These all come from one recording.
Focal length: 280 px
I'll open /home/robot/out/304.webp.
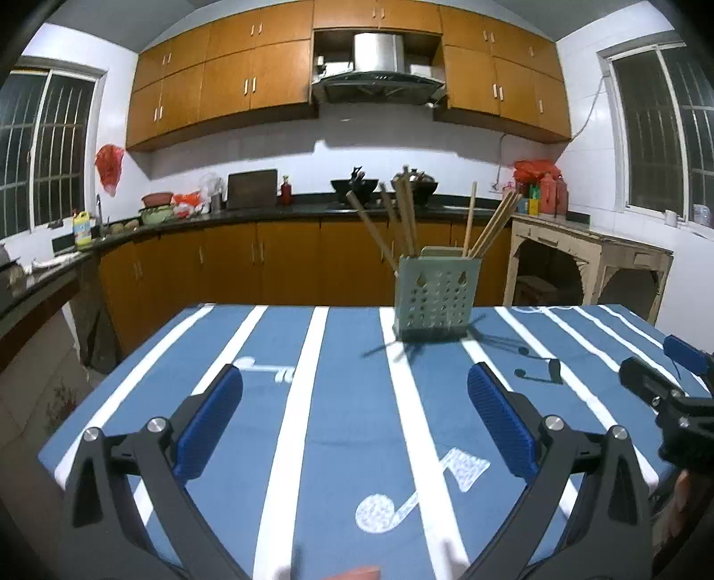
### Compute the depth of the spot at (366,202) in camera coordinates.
About 1.7 m

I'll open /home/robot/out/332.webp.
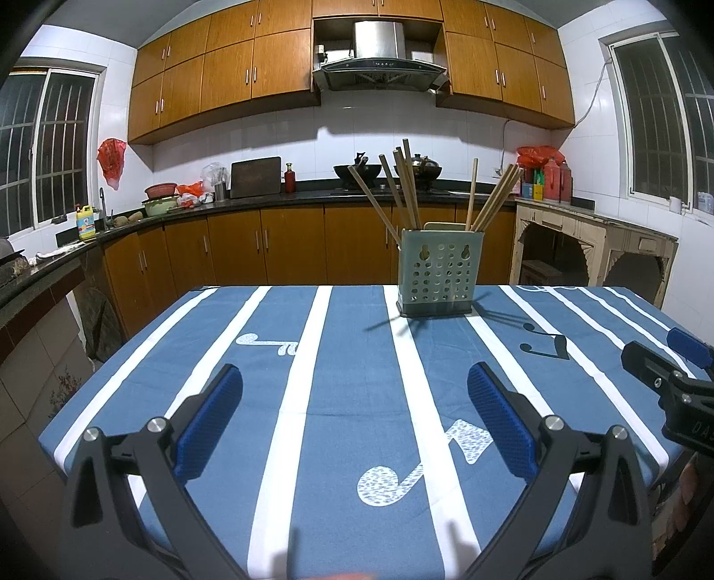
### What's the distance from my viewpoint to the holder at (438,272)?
About 0.4 m

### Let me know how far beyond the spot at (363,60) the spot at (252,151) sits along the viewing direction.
About 0.6 m

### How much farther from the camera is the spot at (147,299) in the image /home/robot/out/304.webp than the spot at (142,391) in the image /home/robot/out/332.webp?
1.1 m

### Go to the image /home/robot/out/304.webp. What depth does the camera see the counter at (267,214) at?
About 1.5 m

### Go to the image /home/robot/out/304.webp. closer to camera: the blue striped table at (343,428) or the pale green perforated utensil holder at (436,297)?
The blue striped table

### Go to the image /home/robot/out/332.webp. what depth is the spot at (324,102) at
About 1.7 m

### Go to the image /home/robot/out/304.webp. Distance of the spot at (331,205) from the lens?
About 1.7 m

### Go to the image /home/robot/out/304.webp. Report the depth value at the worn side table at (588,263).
About 0.8 m

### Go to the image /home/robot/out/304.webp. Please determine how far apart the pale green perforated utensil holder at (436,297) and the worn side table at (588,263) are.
About 0.9 m

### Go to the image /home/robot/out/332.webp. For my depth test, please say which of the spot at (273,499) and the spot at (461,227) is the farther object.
The spot at (461,227)

